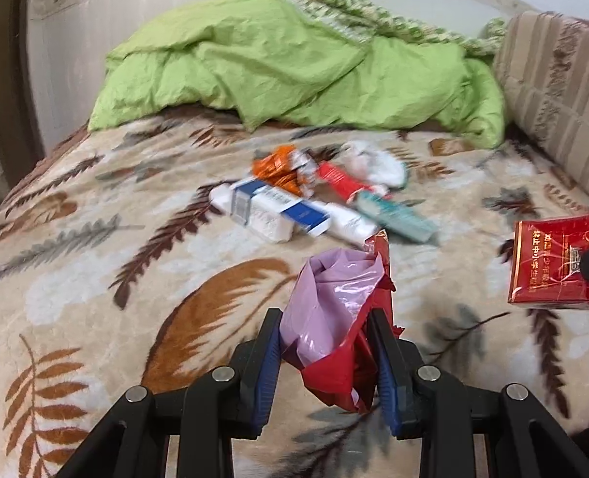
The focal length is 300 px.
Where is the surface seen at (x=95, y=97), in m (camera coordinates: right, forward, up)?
(-0.729, 0.798, 0.497)

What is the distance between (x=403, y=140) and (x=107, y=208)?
55.9cm

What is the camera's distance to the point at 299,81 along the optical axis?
553mm

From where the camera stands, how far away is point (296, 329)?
0.091 meters

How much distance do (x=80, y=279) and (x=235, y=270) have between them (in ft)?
0.538

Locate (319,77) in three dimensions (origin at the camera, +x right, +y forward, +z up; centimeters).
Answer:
(4.7, 56.7, 34.6)

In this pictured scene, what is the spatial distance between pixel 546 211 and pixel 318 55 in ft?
1.842

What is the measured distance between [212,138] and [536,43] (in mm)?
805

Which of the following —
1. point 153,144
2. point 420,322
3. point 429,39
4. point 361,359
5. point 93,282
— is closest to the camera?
point 361,359

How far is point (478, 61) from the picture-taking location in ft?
2.093

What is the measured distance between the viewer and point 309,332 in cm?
8.8

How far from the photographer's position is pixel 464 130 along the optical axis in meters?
0.651

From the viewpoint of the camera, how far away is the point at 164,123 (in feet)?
1.925

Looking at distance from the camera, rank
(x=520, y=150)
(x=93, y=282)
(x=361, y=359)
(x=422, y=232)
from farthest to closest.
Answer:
(x=520, y=150), (x=422, y=232), (x=93, y=282), (x=361, y=359)

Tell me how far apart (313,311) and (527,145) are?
0.940 meters

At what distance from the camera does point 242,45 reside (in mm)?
524

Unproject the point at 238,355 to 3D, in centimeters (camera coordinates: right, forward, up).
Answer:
(-1.9, 9.1, -3.8)

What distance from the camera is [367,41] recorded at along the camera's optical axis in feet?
1.984

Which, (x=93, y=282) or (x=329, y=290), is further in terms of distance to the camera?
(x=93, y=282)

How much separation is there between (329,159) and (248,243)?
0.801ft

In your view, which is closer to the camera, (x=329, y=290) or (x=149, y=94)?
(x=329, y=290)

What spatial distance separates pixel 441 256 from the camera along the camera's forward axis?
0.282m
